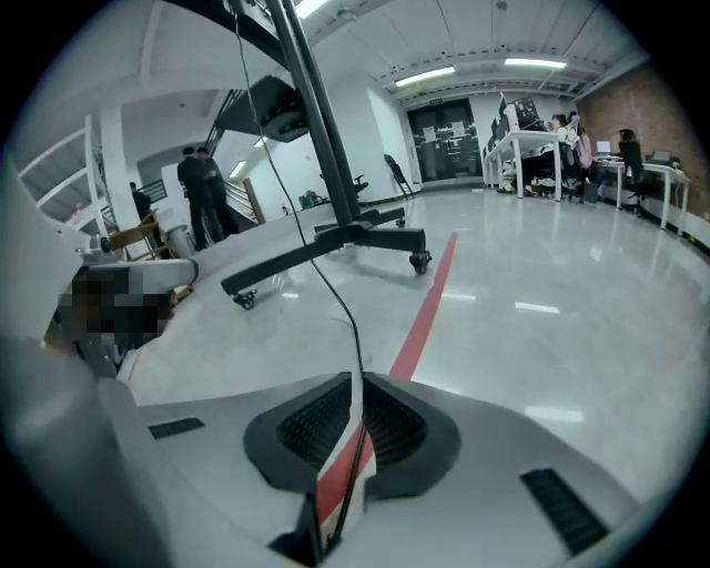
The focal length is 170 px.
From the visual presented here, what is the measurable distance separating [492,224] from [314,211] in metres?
2.77

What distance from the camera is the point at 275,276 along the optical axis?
0.72 metres

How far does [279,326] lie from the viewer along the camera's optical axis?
37.2 centimetres

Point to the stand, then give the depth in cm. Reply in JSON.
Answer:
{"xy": [344, 232], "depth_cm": 52.6}

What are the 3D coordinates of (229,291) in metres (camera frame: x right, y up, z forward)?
(-0.398, -0.004, 0.461)

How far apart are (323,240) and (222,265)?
6.553 ft

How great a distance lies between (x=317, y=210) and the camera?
2.87 meters

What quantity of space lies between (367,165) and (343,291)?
3.40 meters

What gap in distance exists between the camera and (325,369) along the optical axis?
0.793 feet

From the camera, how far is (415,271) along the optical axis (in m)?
0.44

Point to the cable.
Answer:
(333, 291)

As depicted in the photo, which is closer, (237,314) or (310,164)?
(237,314)

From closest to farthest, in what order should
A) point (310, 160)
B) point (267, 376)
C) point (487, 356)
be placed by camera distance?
point (487, 356) → point (267, 376) → point (310, 160)

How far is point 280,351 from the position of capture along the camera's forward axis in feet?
0.98

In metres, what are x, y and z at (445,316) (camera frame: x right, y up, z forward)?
(0.161, -0.048, 0.277)

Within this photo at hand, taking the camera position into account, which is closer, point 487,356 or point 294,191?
point 487,356

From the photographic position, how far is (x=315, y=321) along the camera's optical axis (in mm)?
358

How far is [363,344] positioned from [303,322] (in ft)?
0.53

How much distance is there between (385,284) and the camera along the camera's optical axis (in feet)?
1.38
